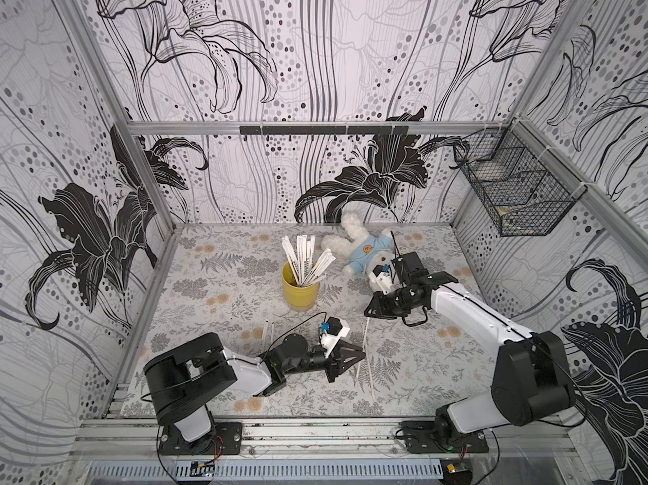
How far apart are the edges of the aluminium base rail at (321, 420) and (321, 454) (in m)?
0.072
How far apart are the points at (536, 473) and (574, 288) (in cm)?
44.8
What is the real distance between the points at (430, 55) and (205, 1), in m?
0.589
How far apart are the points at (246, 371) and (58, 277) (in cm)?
51.0
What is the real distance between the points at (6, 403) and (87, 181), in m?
0.522
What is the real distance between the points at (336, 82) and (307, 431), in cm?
95.4
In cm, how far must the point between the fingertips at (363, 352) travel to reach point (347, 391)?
15.7
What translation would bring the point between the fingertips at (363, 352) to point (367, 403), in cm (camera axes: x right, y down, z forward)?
2.1, 15.5, 5.6
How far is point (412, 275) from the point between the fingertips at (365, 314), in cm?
21.6
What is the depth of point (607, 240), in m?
0.666
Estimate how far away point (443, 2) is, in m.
0.722
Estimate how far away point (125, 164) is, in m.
0.966
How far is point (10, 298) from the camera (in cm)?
58.1
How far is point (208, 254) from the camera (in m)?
1.157
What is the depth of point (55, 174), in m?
0.680
